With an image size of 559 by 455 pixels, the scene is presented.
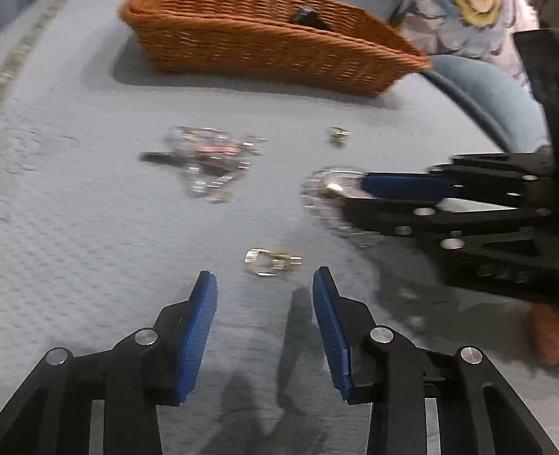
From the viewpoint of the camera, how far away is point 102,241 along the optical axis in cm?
13.0

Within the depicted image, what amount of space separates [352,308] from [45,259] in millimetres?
136

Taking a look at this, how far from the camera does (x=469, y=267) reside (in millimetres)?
100

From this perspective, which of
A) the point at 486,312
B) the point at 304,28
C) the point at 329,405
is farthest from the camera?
the point at 304,28

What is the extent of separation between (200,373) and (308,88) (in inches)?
9.91

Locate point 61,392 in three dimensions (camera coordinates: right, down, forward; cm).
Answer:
(-5.2, 4.2, 5.3)

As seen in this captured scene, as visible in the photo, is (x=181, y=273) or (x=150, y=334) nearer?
(x=150, y=334)

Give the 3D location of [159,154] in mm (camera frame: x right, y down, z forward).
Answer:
(-72, -43, 170)

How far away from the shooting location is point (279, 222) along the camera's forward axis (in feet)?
0.53

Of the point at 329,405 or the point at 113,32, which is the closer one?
the point at 329,405

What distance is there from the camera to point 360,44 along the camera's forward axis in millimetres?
214

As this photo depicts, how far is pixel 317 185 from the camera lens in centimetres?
18.7

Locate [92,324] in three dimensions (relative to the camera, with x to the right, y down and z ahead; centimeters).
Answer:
(-7.7, 4.2, 10.6)

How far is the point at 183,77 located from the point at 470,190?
237mm

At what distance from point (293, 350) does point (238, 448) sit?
0.05 meters

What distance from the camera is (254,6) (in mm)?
311

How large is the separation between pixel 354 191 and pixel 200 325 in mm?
132

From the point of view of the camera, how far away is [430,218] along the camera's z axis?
0.13 meters

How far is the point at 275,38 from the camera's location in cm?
20.3

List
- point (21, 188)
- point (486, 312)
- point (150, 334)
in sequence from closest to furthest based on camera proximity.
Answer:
point (150, 334)
point (21, 188)
point (486, 312)

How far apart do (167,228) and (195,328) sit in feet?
0.23

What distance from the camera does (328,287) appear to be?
0.353ft

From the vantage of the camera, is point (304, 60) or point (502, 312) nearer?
point (502, 312)
